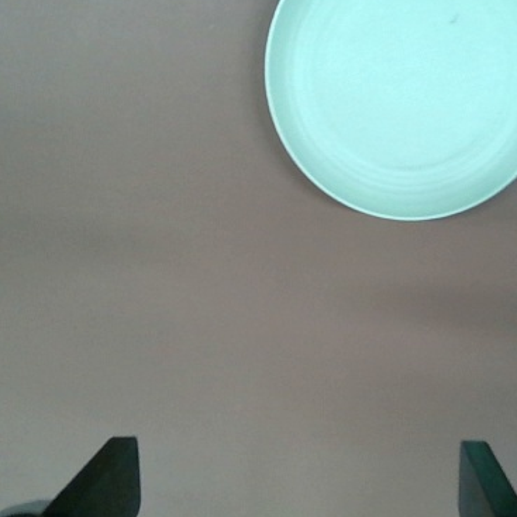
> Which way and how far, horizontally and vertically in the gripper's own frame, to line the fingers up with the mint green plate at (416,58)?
Right 3 in / up 7 in
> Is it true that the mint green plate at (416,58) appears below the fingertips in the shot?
No
